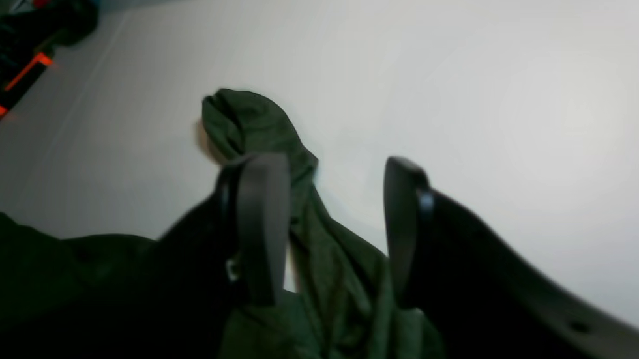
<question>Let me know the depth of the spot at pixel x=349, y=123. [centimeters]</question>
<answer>26.4 centimeters</answer>
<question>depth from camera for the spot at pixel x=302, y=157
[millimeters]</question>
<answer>262 millimeters</answer>
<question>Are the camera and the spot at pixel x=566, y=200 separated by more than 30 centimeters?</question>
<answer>no</answer>
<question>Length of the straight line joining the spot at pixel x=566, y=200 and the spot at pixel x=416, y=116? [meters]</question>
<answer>0.103 meters</answer>
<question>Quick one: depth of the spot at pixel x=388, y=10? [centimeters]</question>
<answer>29.2 centimeters</answer>
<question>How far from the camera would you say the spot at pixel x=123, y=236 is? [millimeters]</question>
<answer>308 millimeters</answer>
